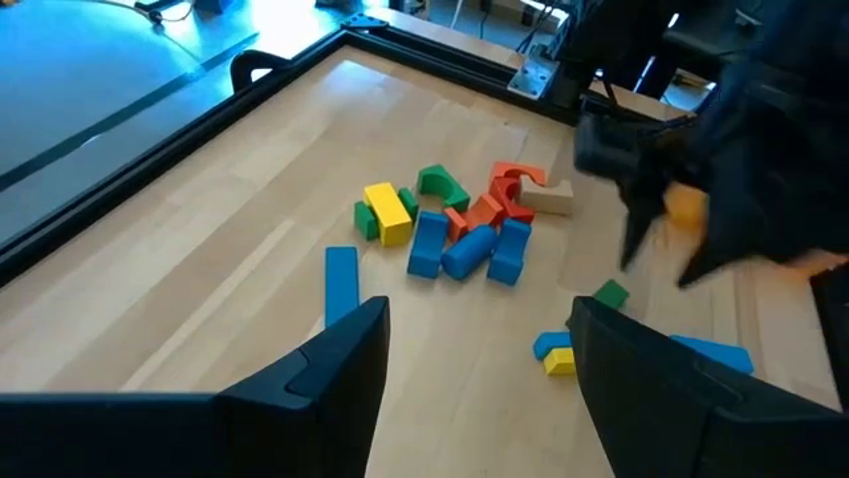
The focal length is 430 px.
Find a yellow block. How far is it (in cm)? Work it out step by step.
Location: (381, 197)
Edges: (377, 184), (401, 244)
Size in the image = √((401 − 377)² + (244 − 184)²) = 65 px
Actual size ≈ 6.9 cm
Depth = focal length × actual size / size in the image = 430 × 6.9 / 65 = 45.6 cm
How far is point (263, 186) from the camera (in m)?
0.470
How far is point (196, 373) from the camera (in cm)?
33.2
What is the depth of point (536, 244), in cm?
47.3
